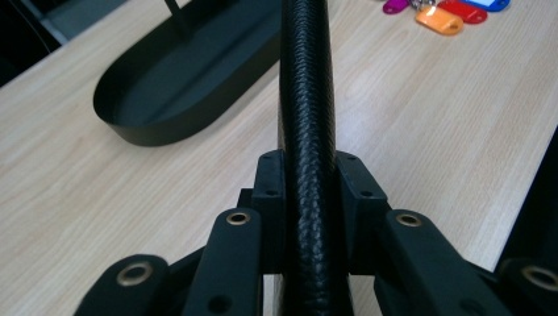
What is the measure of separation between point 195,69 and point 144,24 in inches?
6.93

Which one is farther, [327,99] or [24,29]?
[24,29]

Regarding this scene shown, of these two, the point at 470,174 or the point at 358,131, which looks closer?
the point at 470,174

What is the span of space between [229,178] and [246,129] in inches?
1.98

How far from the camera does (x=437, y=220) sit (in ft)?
0.58

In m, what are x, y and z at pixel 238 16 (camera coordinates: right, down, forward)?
(-0.052, -0.184, 0.369)

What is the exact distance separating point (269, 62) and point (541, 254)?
254 mm

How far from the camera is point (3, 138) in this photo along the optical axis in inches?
13.29

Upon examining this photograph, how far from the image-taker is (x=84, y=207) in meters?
0.25

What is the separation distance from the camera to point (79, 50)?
1.396ft

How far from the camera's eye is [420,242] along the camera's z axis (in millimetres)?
63

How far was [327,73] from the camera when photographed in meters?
0.12

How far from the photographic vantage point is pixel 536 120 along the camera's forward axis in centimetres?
19.7

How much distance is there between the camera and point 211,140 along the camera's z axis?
10.20 inches

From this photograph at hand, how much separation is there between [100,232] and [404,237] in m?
0.24

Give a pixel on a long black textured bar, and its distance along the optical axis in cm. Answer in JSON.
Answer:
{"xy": [305, 132], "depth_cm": 10.0}

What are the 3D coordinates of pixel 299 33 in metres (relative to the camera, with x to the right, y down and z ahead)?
(0.009, -0.059, 0.134)

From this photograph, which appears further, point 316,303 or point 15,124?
point 15,124
